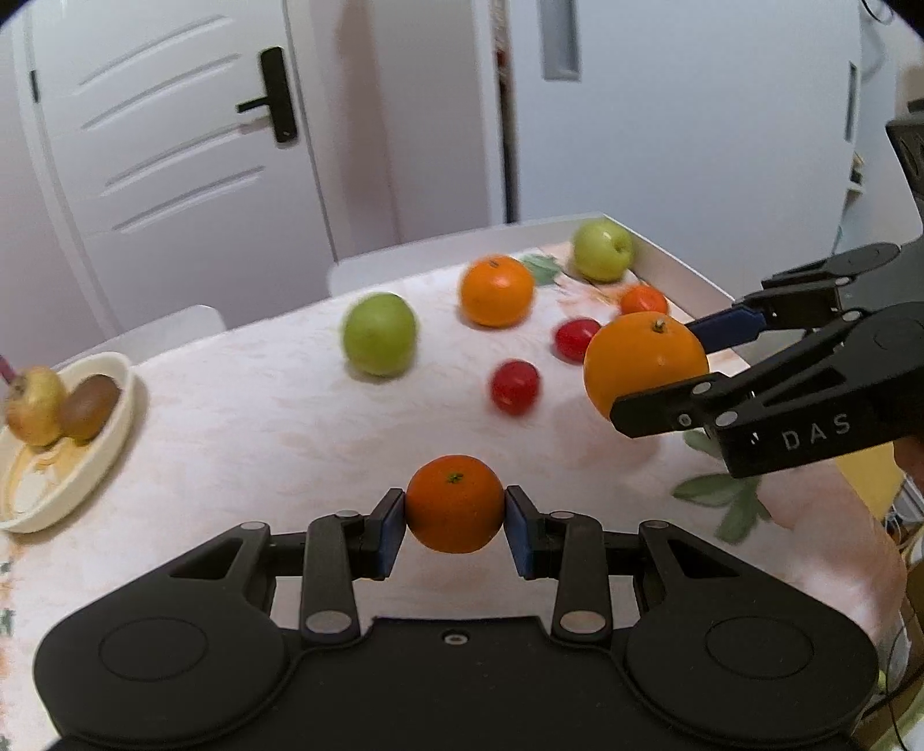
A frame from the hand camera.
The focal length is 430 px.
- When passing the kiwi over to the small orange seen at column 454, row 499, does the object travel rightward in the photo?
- Yes.
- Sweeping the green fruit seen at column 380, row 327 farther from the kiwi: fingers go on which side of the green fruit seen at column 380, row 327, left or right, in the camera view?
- Left.
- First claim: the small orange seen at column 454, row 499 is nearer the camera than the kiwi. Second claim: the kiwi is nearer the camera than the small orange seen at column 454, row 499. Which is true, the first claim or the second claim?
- The first claim.
